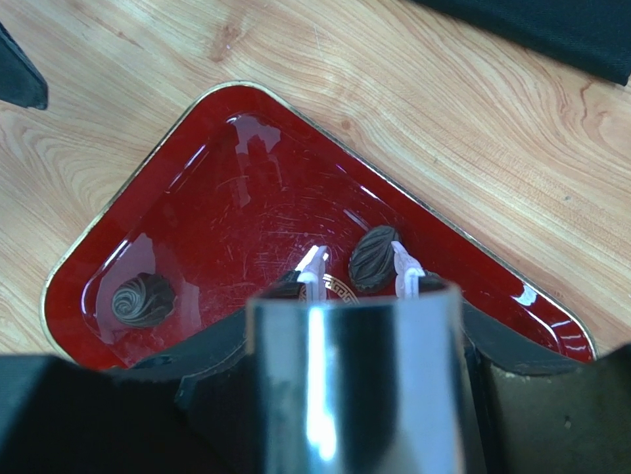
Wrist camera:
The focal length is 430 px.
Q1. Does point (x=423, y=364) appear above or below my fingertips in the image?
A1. below

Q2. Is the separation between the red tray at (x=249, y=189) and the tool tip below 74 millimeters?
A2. no

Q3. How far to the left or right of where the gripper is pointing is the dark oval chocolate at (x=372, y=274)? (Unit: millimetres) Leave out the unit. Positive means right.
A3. +7

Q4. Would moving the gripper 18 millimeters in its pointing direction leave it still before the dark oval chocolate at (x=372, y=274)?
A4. yes

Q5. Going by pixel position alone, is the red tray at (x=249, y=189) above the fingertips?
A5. yes

